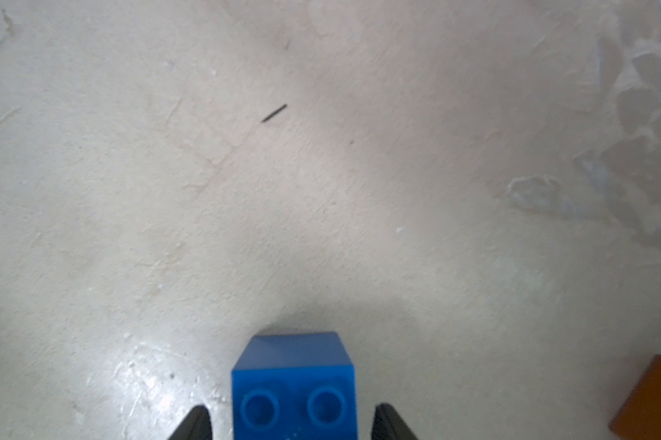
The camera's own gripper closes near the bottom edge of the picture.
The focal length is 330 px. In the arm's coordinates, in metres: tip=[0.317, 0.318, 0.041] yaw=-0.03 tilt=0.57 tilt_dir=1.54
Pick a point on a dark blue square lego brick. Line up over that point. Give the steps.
Dark blue square lego brick: at (294, 422)
Spot straight below the gripper: (293, 429)
Gap right in the picture ≈ 0.000 m
Gap up in the picture ≈ 0.007 m
Picture right, in the arm's axes = (cos(yaw), sin(yaw)) = (cos(-0.03), sin(-0.03)) = (1.000, -0.030)
Picture up, in the arm's axes = (-sin(yaw), cos(yaw)) = (0.030, 1.000)
Move = gap right × picture right + gap up × picture up = 0.000 × (1.000, -0.030) + 0.007 × (0.030, 1.000) = (0.000, 0.007) m
Goal = tip + move = (0.317, 0.318) + (0.000, 0.007) = (0.317, 0.325) m
Length of the move = √(0.000² + 0.007²) = 0.007 m
Lined up already (within 0.02 m)? 0.007 < 0.02, so yes
